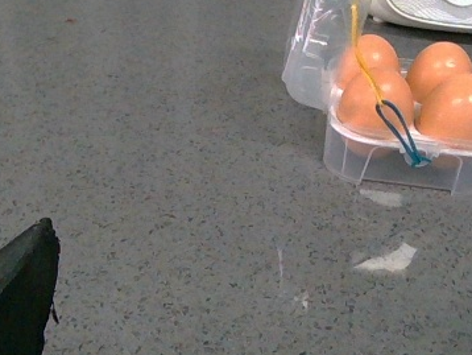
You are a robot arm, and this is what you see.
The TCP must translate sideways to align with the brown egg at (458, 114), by 12.2 centimetres right.
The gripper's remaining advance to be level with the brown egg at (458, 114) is 18.0 centimetres.
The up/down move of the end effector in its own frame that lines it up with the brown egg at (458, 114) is 7.0 centimetres down.
